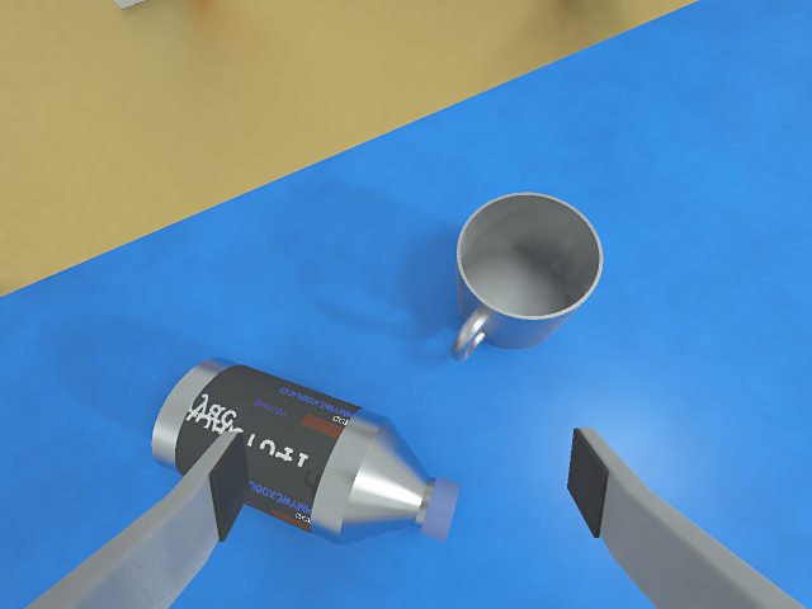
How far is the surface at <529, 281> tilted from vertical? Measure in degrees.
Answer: 90 degrees
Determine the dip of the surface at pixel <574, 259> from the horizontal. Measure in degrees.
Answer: 89 degrees
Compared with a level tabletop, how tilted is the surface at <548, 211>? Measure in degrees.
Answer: 90 degrees
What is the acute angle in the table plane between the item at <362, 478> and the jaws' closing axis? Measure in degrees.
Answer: 20 degrees
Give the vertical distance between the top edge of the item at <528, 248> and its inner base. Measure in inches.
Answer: 2.5 inches
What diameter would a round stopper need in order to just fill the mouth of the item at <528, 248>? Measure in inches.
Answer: 2.9 inches
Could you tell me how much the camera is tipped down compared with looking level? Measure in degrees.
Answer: 69 degrees
